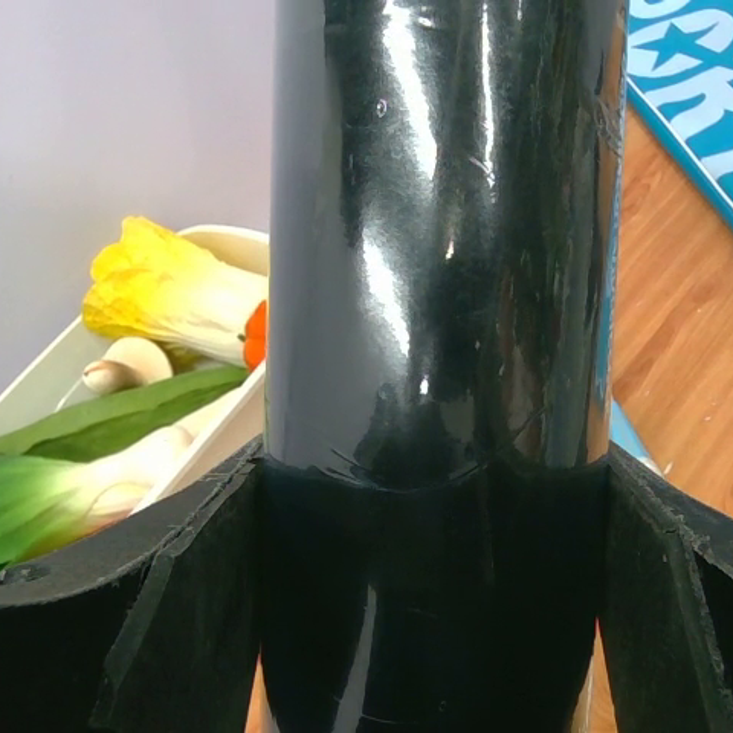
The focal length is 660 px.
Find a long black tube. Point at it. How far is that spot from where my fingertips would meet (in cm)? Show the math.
Where the fingertips would meet: at (434, 450), depth ≈ 14.9 cm
Long black tube: at (449, 153), depth ≈ 9.4 cm
Forward = object depth − fingertip depth = 9.4 − 14.9 = -5.5 cm
Right of the fingertips ≈ 0.3 cm
Down from the fingertips ≈ -4.9 cm
Distance = √(forward² + right² + down²) = √((-5.5)² + 0.3² + (-4.9)²) = 7.4 cm
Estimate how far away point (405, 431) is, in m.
0.099
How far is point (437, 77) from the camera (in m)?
0.093
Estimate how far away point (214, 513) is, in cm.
10.1
